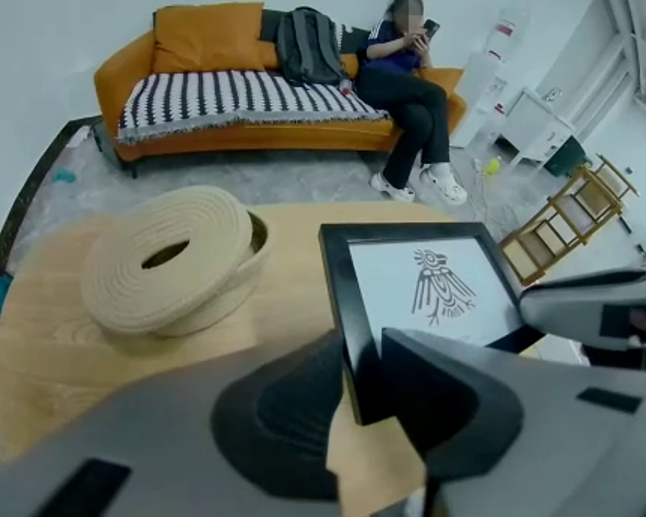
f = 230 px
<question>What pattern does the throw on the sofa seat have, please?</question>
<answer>Black and white stripes</answer>
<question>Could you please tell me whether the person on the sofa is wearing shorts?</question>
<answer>No, the person is wearing long dark trousers.</answer>
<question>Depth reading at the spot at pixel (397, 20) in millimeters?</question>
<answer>814</answer>
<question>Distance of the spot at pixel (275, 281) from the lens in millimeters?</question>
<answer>343</answer>
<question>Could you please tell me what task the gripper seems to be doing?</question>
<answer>The gripper seems to be picking up or placing a black picture frame at a wooden table.</answer>
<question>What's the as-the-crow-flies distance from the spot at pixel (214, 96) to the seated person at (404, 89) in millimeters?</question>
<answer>803</answer>
